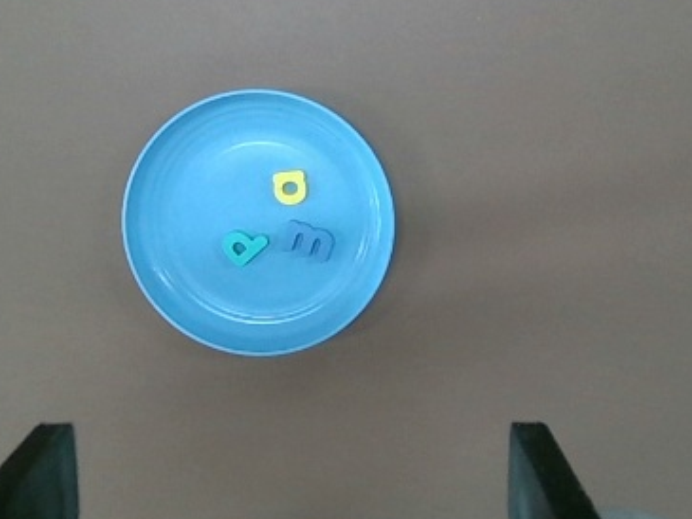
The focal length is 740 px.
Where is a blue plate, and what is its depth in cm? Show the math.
Location: (256, 218)
Edge pixels: (124, 222), (393, 222)
Size in the image = 393 - 124 = 269 px
Physical size ≈ 19.6 cm
Distance from the camera = focal length × physical size / size in the image = 740 × 19.6 / 269 = 53.9 cm
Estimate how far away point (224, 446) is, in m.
0.58
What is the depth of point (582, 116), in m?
0.55
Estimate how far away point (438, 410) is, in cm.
57.6
